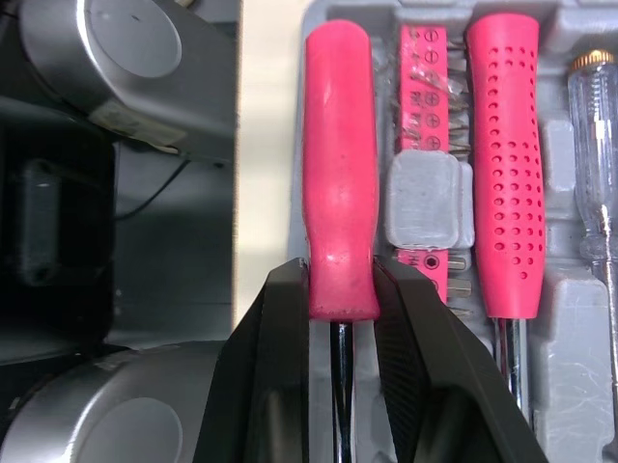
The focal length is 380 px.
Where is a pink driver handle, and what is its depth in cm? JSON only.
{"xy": [340, 153], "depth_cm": 9.5}
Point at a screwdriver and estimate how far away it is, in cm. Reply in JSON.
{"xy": [593, 77], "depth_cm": 12.3}
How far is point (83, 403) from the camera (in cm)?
18.3
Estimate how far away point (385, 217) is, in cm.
12.0
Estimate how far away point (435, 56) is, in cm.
12.5
